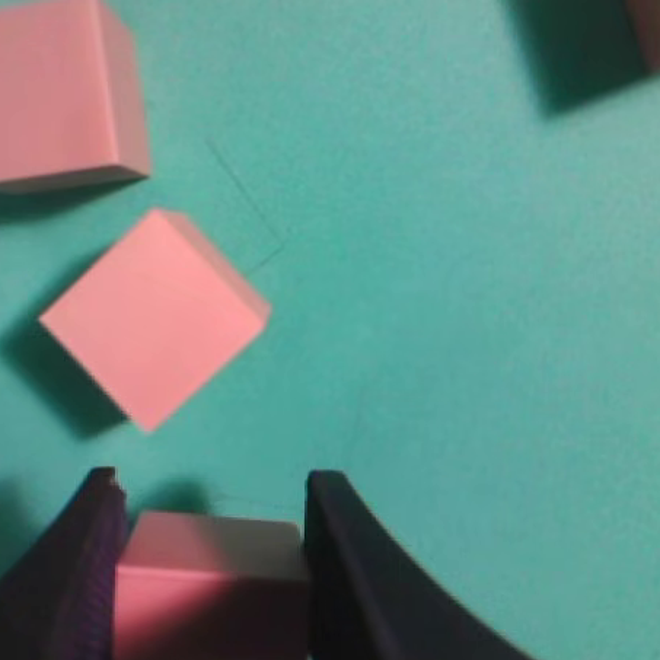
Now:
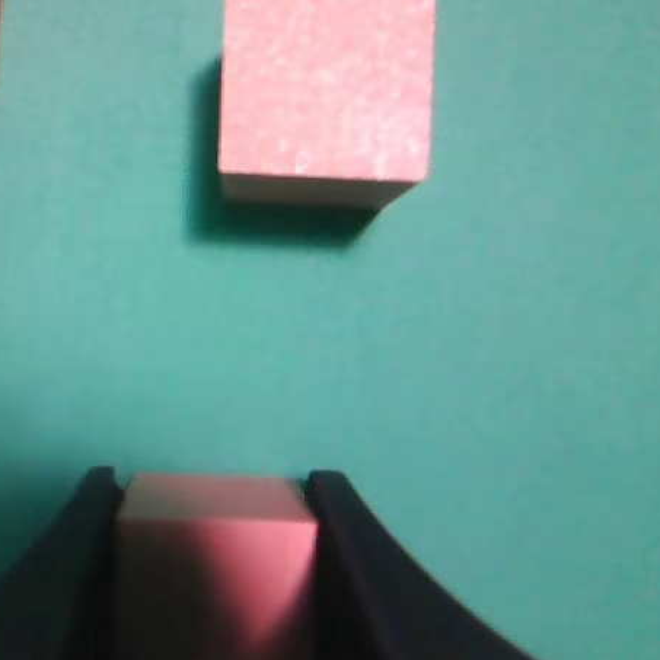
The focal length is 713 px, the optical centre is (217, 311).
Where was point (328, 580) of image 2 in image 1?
on the gripper
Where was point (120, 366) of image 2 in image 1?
out of view
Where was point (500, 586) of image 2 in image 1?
out of view
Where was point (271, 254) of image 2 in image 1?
out of view
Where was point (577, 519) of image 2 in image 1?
out of view
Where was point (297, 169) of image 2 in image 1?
out of view
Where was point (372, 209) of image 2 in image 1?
out of view
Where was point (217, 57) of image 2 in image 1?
out of view
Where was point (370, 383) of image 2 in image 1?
out of view
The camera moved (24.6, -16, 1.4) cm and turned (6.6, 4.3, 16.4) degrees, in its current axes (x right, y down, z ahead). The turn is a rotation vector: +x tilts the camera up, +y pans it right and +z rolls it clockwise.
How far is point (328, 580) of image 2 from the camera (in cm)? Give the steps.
In image 1: it moves with the camera, so can't triangulate
Estimated depth: about 8.7 cm
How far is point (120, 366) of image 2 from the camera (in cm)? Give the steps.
In image 1: out of view, so can't triangulate
Estimated depth: about 14.3 cm
